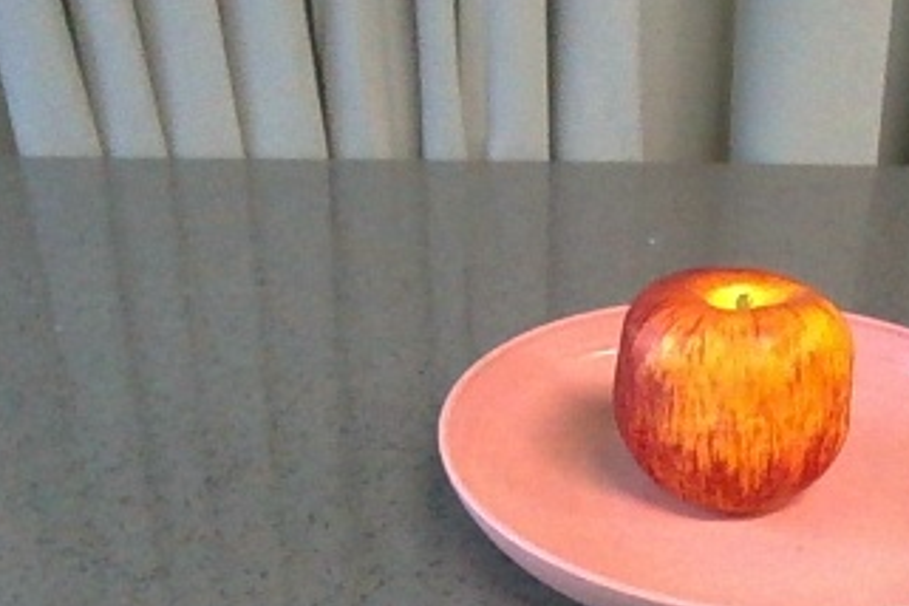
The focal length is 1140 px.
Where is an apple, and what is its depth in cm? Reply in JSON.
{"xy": [734, 358], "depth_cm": 30.5}
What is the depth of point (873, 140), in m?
0.72
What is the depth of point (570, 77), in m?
0.69
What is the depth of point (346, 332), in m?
0.47
